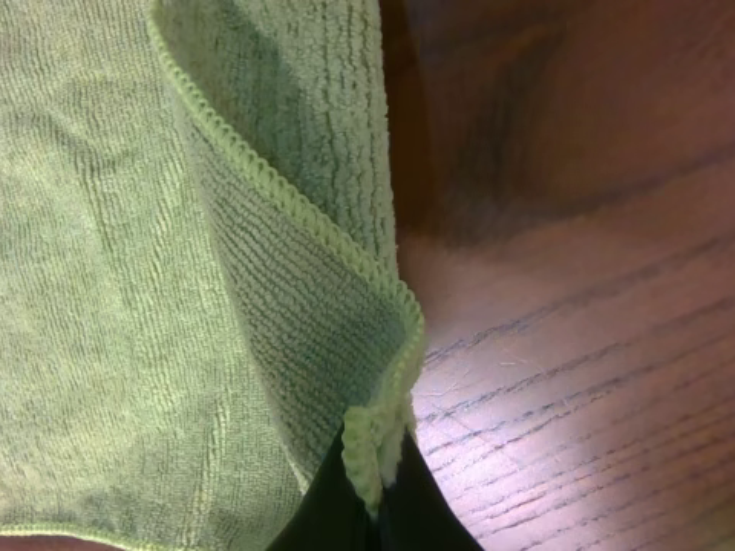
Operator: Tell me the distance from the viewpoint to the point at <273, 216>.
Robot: About 12.5 centimeters.
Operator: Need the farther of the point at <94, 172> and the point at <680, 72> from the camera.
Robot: The point at <94, 172>.
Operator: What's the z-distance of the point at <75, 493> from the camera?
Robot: About 18.4 centimeters.
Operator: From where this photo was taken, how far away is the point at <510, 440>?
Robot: About 15.6 centimeters.
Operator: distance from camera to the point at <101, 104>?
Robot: About 15.4 centimeters.
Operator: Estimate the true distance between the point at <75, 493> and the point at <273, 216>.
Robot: About 14.1 centimeters.
